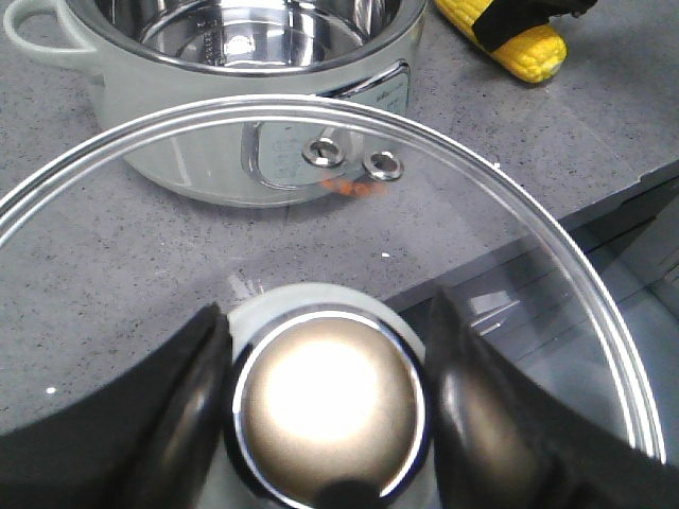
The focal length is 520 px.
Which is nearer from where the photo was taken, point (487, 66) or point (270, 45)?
point (270, 45)

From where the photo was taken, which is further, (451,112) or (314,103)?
(451,112)

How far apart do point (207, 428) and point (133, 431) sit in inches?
1.15

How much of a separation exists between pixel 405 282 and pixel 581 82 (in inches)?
12.08

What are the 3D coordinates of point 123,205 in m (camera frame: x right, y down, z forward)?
(-0.161, -0.019, 0.389)

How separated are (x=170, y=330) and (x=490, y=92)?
1.190 ft

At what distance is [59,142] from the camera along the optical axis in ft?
1.377

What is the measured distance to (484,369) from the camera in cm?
9.2

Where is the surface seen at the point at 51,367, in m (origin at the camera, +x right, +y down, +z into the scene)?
(-0.173, 0.082, 0.315)

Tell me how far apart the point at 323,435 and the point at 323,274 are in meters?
0.272

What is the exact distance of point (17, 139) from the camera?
0.418 metres

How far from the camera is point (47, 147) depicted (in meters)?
0.415

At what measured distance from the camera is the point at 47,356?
319 millimetres

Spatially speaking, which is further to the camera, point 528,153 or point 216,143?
point 528,153

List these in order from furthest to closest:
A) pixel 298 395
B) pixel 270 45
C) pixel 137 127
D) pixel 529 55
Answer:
1. pixel 529 55
2. pixel 270 45
3. pixel 137 127
4. pixel 298 395

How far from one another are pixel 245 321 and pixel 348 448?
36 millimetres

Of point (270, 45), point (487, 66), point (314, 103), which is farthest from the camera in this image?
point (487, 66)

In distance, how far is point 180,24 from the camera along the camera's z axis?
1.425 feet

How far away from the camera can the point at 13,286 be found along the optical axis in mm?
343

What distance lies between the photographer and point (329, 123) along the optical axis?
21.7cm

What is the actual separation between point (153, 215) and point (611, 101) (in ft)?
1.429

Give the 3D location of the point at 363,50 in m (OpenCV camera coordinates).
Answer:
(0.013, -0.105, 0.303)

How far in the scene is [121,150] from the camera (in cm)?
17.8
